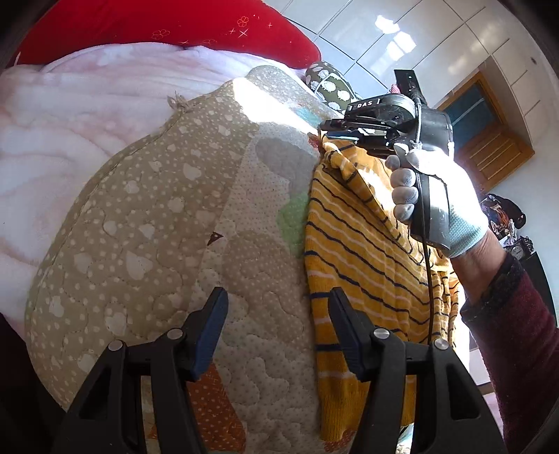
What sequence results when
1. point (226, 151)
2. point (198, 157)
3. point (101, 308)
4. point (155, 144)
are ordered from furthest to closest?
1. point (226, 151)
2. point (198, 157)
3. point (155, 144)
4. point (101, 308)

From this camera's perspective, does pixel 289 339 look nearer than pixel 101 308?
No

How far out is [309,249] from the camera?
0.193 meters

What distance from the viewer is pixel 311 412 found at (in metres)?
0.118

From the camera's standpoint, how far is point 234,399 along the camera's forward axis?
0.325 feet

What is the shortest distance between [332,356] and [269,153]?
0.748ft

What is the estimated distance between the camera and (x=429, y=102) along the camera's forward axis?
4.733ft

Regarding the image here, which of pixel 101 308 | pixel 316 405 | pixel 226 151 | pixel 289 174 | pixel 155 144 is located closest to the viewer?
pixel 101 308

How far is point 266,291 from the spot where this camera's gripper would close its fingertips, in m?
0.021

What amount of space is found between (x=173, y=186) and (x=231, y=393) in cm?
15.1

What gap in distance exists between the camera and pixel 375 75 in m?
1.445

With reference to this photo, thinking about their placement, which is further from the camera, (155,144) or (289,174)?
(289,174)

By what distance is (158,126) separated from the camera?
0.165 meters

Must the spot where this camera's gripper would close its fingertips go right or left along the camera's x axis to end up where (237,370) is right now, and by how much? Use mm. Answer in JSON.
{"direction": "left", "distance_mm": 24}

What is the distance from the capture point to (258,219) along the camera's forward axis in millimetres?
188

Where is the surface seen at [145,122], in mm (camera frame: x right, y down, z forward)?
(-131, -112, 162)

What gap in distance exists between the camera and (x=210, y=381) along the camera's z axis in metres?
0.097

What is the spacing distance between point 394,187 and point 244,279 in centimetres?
16.8

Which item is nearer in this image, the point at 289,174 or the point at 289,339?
the point at 289,339

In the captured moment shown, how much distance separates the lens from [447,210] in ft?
0.495

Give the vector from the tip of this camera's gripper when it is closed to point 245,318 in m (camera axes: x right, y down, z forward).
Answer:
(-0.020, 0.018, -0.002)

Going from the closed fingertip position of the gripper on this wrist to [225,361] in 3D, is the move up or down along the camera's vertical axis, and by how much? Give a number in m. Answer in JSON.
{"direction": "down", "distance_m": 0.039}

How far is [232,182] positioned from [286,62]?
0.633 m

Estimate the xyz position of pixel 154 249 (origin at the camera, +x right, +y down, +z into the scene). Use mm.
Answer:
(-77, 9, 118)

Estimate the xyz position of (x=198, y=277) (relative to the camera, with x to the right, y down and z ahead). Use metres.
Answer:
(-0.049, 0.026, 0.126)

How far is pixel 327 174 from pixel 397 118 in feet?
0.457

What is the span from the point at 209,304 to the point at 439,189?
8.20 inches
